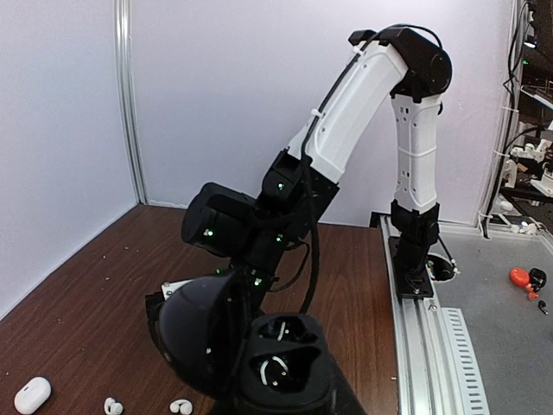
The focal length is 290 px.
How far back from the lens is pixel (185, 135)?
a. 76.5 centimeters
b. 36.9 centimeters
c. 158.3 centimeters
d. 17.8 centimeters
a
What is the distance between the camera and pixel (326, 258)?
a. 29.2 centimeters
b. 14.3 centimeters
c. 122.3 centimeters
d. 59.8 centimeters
d
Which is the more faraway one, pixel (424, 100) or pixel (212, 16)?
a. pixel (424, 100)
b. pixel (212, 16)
b
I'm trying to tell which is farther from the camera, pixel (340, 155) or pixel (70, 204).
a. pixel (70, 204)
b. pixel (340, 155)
a
